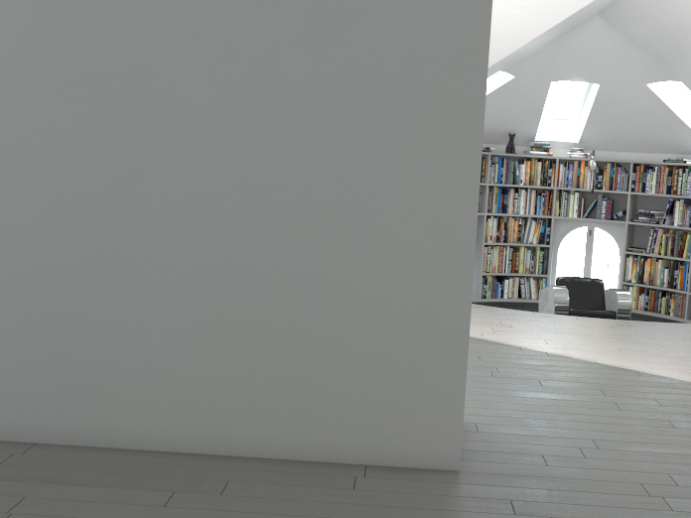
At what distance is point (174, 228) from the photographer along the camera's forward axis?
3.38 m

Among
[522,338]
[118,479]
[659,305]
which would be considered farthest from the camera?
[659,305]

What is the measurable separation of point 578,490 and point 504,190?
831 centimetres

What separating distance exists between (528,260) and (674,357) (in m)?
5.73

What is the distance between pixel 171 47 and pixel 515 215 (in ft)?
27.8

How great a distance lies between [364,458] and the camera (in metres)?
3.43

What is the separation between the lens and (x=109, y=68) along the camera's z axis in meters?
3.33

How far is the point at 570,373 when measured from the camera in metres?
5.12

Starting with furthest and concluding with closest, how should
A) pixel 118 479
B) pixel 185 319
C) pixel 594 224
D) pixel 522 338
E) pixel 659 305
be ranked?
pixel 594 224
pixel 659 305
pixel 522 338
pixel 185 319
pixel 118 479

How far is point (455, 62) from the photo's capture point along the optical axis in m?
3.24

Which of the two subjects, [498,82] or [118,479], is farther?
[498,82]

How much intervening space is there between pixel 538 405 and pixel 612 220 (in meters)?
7.25

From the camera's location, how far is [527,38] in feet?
24.1

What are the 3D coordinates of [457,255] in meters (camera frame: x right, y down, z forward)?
(0.42, -0.01, 3.31)

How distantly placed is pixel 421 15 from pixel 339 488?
1.75m

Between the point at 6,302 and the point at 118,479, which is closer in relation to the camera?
the point at 118,479

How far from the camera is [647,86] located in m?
9.94

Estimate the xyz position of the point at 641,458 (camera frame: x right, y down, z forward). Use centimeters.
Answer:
(124, 84, 364)

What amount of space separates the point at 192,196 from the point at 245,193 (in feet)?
0.67

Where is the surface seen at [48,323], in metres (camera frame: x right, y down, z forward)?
(-1.15, 0.25, 3.46)

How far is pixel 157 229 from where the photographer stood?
3.38 m

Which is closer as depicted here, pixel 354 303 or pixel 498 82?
pixel 354 303

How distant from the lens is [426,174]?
3287mm
